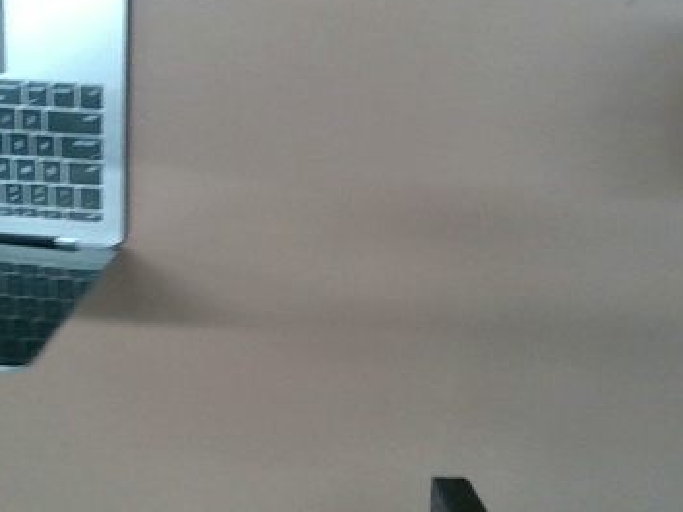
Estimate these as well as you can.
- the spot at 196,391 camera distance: 0.595 metres
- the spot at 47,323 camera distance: 0.415 metres
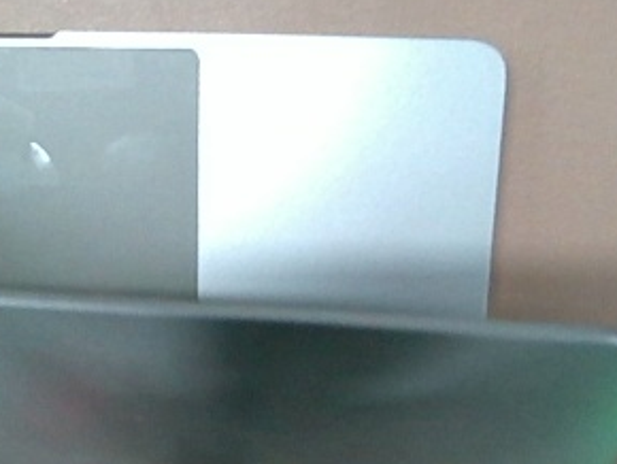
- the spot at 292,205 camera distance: 0.240 metres
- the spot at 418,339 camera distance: 0.147 metres
